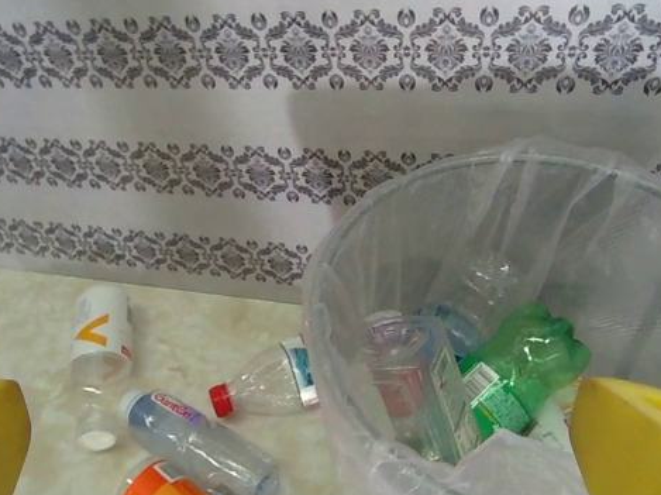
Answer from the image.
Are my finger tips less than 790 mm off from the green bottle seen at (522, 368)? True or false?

true

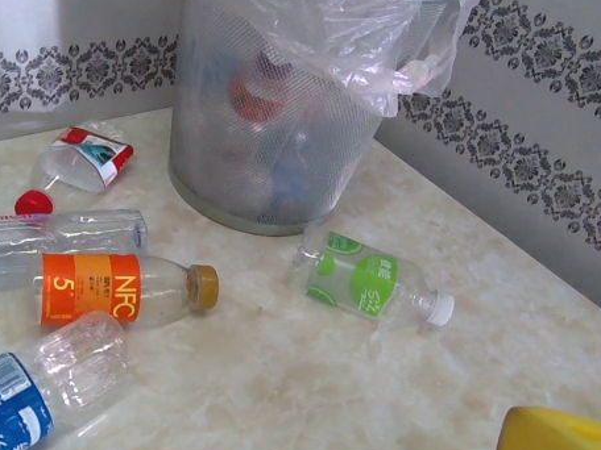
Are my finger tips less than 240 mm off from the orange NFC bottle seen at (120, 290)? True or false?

false

